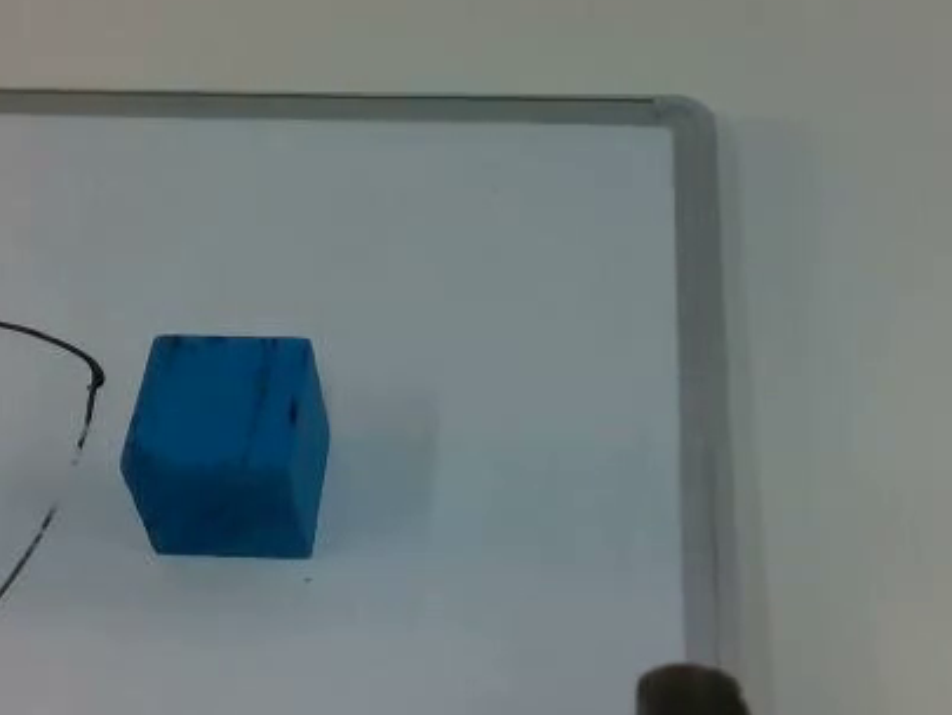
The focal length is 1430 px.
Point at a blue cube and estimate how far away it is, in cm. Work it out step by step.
Position in the image: (229, 438)
Edges: (220, 553), (229, 337)
Size in the image = √((229 - 220)² + (553 - 337)²) = 216 px
Actual size ≈ 6.7 cm
Depth = focal length · actual size / size in the image = 1430 · 6.7 / 216 = 44.4 cm
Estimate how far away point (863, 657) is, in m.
0.42
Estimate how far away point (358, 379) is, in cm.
49.2
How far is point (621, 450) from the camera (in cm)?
46.8
